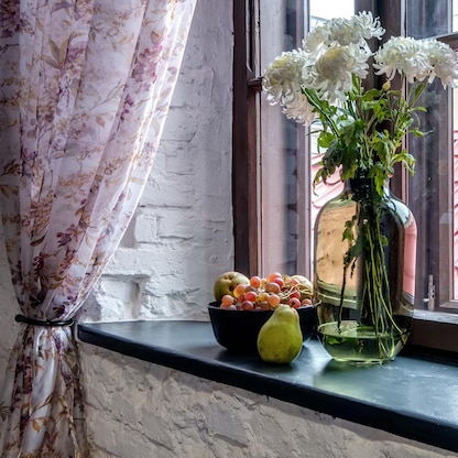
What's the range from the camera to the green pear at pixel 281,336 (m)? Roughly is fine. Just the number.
1.7

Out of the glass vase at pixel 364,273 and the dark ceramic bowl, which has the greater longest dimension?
glass vase

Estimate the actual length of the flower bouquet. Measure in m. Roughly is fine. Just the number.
0.6

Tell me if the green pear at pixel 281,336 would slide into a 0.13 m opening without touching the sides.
Yes

